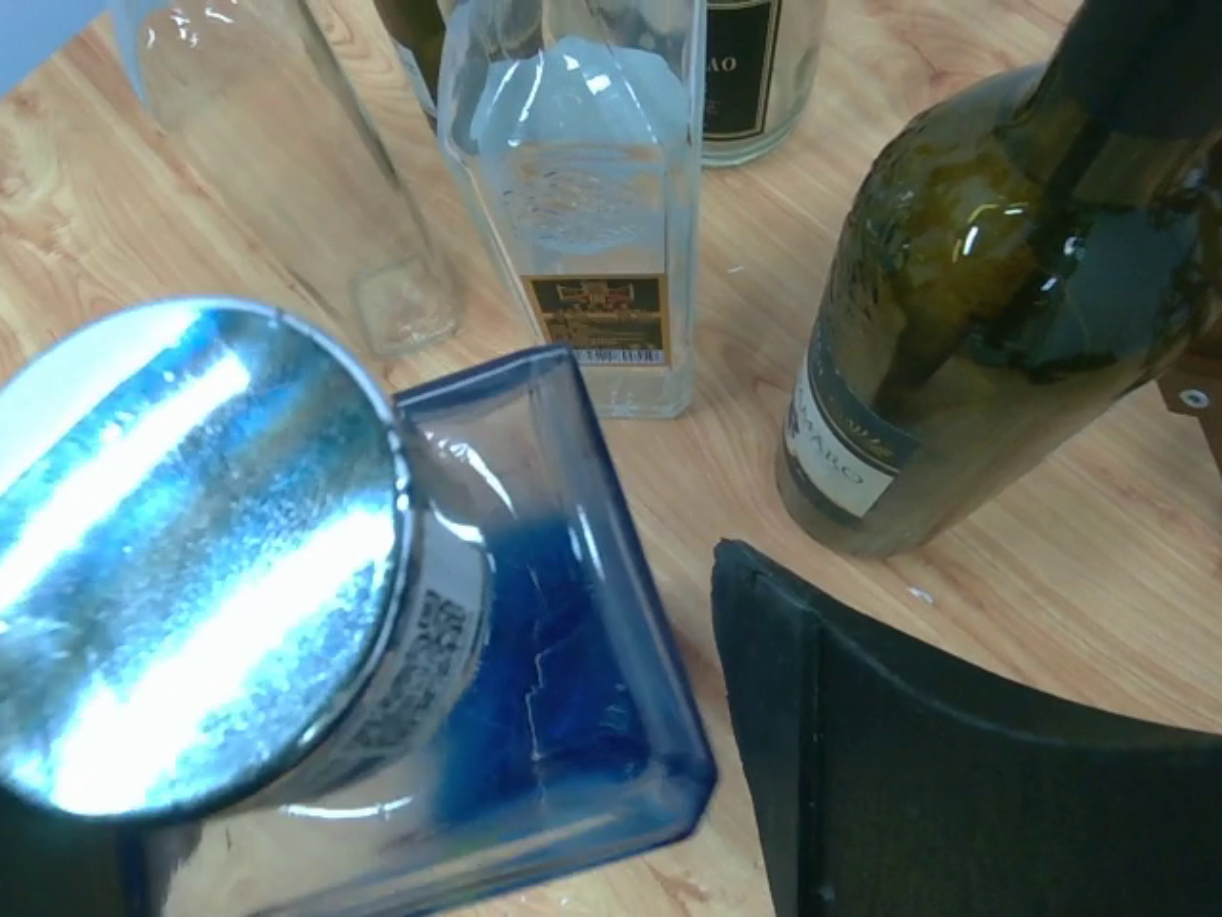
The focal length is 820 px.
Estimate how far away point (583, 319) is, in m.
0.277
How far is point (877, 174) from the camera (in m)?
0.177
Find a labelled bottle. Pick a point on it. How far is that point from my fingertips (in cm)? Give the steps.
Where the fingertips would meet: at (486, 562), depth ≈ 14.9 cm
Labelled bottle: at (1035, 258), depth ≈ 15.2 cm
Ahead = object depth − fingertip depth = 15.2 − 14.9 = 0.3 cm
Right of the fingertips ≈ 10.3 cm
Down from the fingertips ≈ -5.6 cm
Total distance = √(ahead² + right² + down²) = √(0.3² + 10.3² + (-5.6)²) = 11.7 cm
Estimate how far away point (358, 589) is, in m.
0.061
